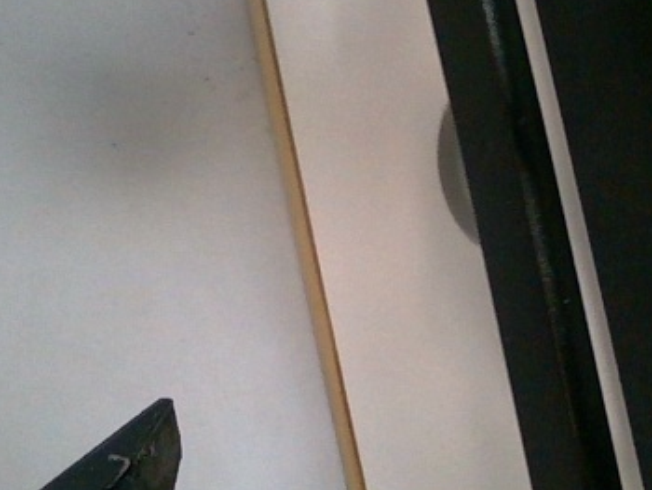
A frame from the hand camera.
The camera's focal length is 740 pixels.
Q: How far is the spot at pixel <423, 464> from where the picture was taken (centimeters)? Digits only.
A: 20.2
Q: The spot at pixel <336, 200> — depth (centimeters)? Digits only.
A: 22.6
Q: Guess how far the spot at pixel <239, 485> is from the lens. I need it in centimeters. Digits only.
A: 23.9
